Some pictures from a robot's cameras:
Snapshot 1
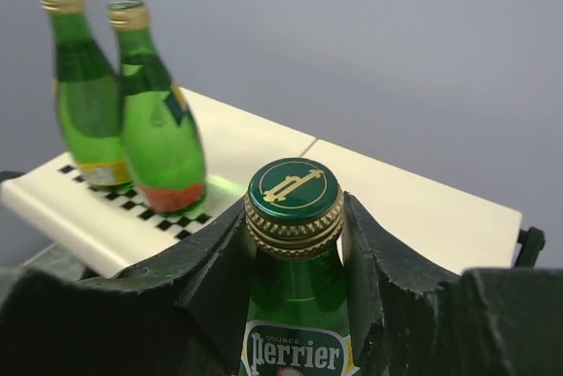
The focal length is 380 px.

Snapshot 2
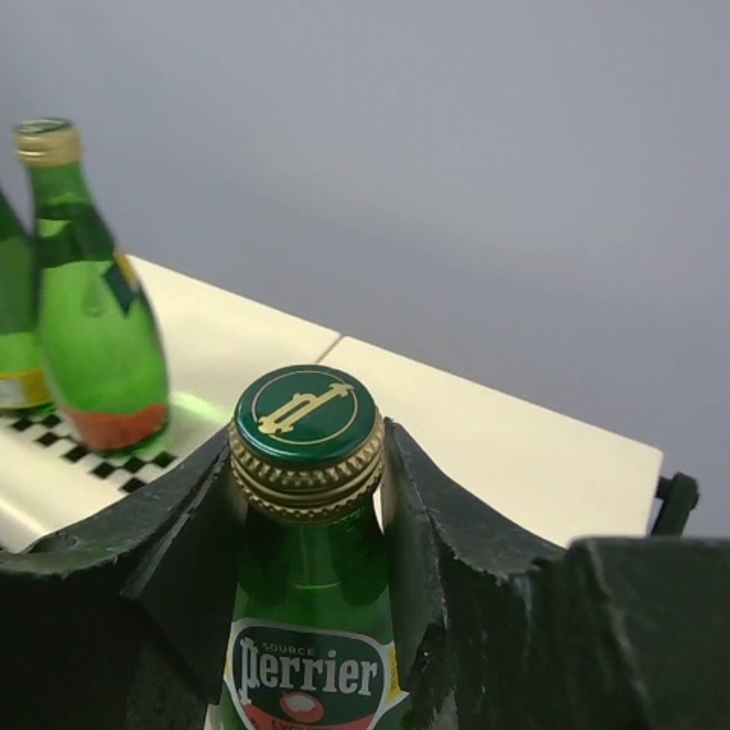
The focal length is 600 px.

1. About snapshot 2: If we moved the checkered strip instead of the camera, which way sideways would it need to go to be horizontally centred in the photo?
right
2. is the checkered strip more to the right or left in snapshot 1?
left
